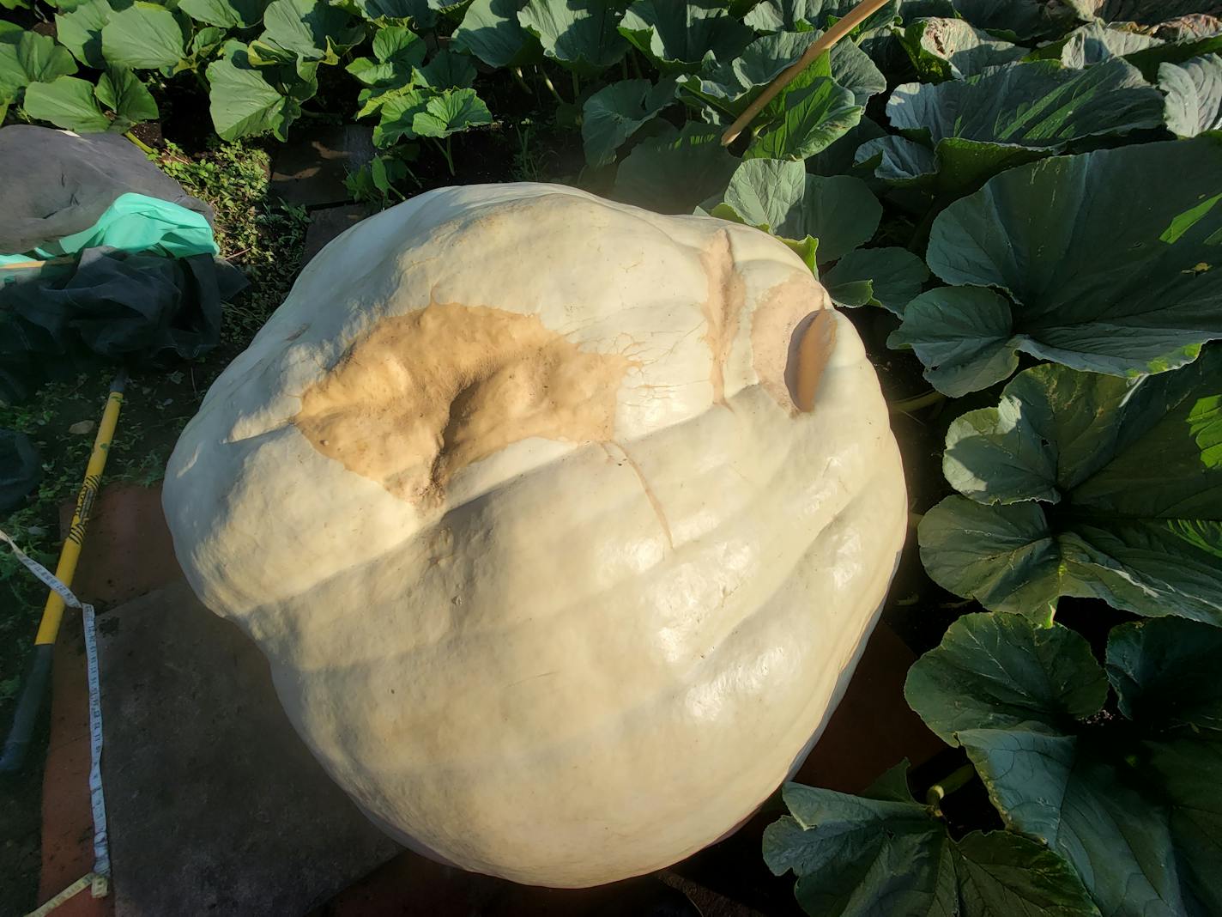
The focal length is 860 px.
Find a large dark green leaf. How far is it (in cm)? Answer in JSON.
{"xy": [1029, 104], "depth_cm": 146.7}
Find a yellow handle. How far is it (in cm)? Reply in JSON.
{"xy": [83, 513], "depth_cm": 163.4}
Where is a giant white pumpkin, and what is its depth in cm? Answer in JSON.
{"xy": [550, 521], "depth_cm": 95.4}
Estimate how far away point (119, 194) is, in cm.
190.3
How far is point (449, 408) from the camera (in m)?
1.02
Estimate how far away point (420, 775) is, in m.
0.98
